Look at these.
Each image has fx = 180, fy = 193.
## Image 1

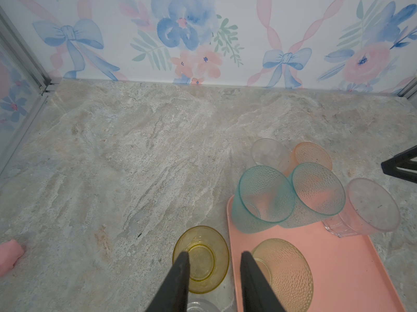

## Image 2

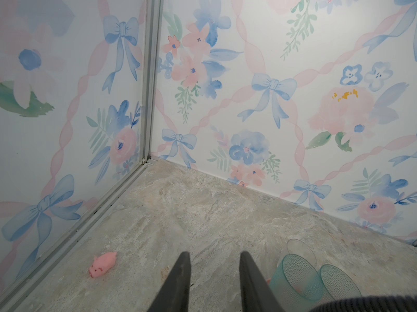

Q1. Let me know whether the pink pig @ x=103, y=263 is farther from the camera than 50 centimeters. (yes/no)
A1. No

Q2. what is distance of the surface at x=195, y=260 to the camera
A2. Around 42.1 centimeters

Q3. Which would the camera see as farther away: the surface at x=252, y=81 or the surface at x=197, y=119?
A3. The surface at x=197, y=119

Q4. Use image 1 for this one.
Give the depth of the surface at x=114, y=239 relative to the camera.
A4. Around 30.2 centimeters

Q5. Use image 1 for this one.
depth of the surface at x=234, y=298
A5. Around 26.6 centimeters

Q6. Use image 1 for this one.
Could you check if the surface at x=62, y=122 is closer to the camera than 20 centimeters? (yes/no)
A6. No

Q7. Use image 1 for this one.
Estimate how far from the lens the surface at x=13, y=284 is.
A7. Around 26.3 centimeters

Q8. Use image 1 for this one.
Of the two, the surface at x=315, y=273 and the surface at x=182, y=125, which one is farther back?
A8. The surface at x=182, y=125

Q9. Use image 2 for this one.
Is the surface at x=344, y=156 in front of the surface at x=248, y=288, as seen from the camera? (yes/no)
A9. No

